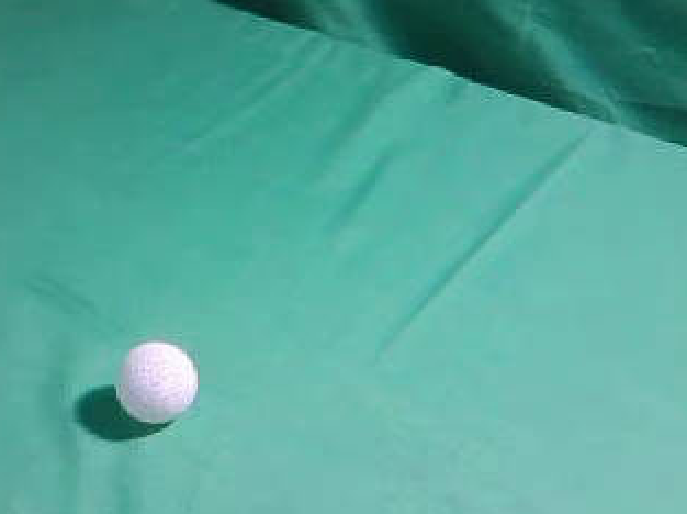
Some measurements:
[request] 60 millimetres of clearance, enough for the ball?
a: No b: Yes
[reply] b
